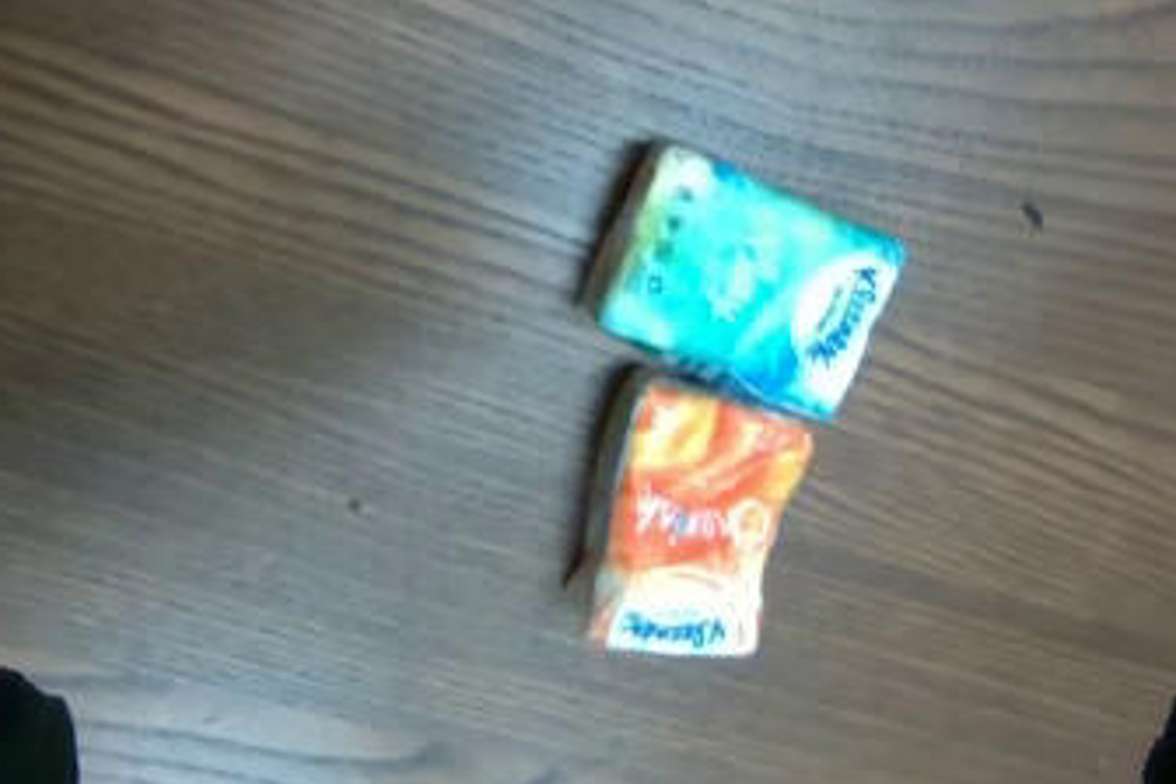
How long is the green-and-teal packet please (meters)?
0.075 m
To pick up the green-and-teal packet, how wide is it across (meters)?
0.053 m
